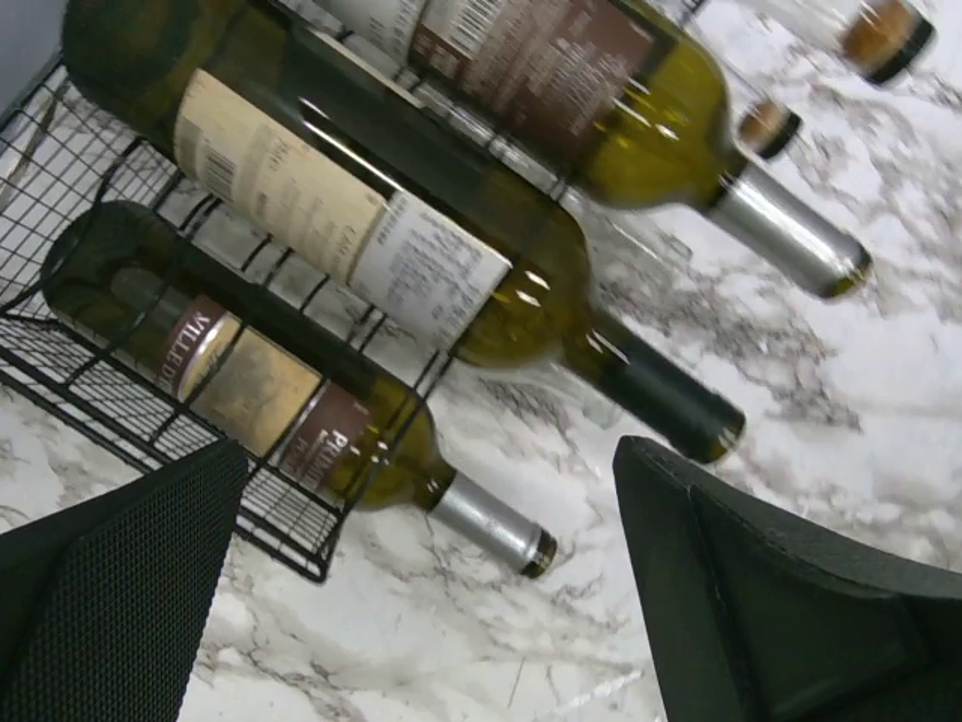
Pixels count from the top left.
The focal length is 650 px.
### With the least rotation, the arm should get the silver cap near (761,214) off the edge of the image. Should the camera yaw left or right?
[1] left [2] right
1

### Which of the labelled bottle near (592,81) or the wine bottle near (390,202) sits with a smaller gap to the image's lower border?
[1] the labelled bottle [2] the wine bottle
2

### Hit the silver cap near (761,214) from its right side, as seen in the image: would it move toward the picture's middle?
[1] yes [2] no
1

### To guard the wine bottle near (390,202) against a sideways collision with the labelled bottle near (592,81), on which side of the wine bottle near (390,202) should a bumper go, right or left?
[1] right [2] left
1

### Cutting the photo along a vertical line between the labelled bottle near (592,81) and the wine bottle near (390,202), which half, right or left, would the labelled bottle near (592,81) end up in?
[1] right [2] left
1

